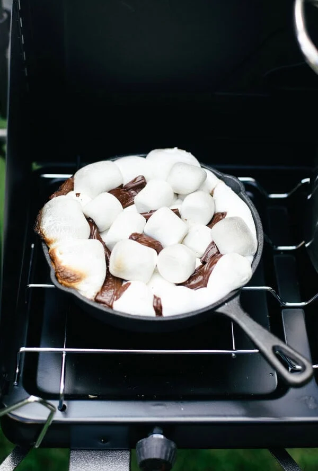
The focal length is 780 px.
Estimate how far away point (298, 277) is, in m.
0.846
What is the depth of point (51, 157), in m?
0.900
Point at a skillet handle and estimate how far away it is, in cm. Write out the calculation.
Location: (270, 346)
Endpoints: (224, 304), (307, 381)
Size in the image = sqrt((307 - 224)**2 + (381 - 304)**2) = 113 px
Real size ~ 9.7 cm
Distance = focal length * real size / size in the image = 780 * 9.7 / 113 = 67.0 cm
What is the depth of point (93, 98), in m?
0.839
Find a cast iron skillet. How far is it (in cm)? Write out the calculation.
Location: (201, 315)
Endpoints: (51, 270), (311, 366)
Size in the image = sqrt((311 - 51)**2 + (366 - 270)**2) = 277 px
Real size ~ 24.7 cm
Distance = focal length * real size / size in the image = 780 * 24.7 / 277 = 69.6 cm
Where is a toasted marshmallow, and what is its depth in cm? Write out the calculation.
Location: (80, 265)
Endpoints: (61, 241), (99, 290)
Size in the image = sqrt((99 - 61)**2 + (290 - 241)**2) = 62 px
Real size ~ 5.7 cm
Distance = focal length * real size / size in the image = 780 * 5.7 / 62 = 71.7 cm
